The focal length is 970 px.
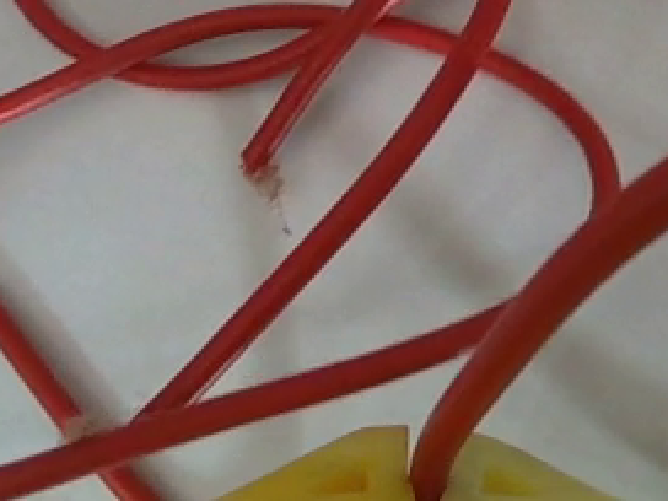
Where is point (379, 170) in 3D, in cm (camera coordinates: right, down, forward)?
(0.6, -1.0, 11.6)

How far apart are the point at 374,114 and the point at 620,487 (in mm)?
51

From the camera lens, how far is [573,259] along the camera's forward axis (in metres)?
0.070

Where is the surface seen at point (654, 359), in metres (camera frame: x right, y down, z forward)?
(0.036, 0.012, 0.109)

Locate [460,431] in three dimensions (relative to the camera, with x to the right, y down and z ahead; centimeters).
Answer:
(1.1, 1.5, 8.3)

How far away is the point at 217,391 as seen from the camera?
0.119m

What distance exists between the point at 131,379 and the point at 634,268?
0.061 metres

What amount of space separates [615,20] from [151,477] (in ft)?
0.255

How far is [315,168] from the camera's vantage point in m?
0.118

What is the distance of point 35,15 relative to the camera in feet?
0.412

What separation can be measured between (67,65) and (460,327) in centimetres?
6.0

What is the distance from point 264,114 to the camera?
0.120 meters

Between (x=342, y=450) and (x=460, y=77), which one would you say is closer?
(x=342, y=450)

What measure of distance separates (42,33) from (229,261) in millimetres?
39

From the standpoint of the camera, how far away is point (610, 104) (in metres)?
0.111

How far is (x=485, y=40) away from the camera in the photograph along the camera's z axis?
112 mm

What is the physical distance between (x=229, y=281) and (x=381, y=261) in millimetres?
19

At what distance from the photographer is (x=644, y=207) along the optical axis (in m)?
0.064

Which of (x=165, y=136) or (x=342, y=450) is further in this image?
(x=165, y=136)

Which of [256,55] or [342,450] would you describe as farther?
[256,55]

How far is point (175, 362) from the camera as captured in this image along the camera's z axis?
12.0 centimetres
